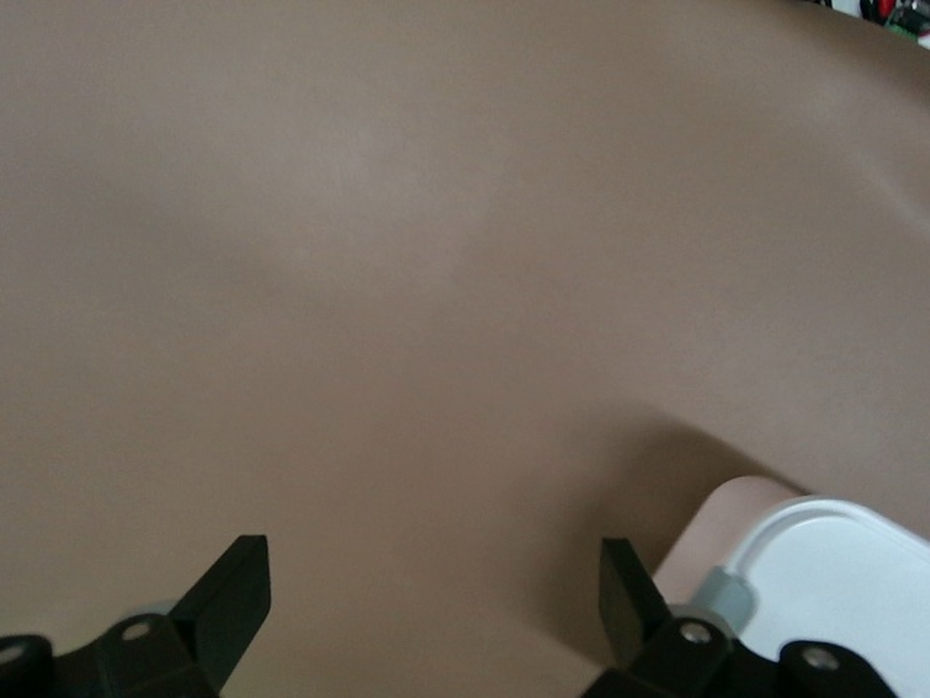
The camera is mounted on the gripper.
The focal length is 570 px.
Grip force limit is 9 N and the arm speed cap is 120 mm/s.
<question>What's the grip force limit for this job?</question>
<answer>9 N</answer>
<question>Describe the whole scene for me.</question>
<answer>Most of the frame is an empty, smooth tan surface with soft shadows. Two black gripper fingers reach in from the bottom edge, and the right one is by a pale pink object with a white, rounded top and a grey tab. A bit of dark, red and green clutter shows in the top right corner.</answer>
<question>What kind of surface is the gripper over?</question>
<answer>A smooth, plain tan surface</answer>
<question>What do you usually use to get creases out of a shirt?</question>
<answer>A clothes iron</answer>
<question>gripper to the point at (850, 560): go left or go right?</question>
<answer>right</answer>
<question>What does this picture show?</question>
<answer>A close view of a plain tan surface with two black gripper fingers at the bottom and a rounded white-and-pink object with a grey tab at the lower right.</answer>
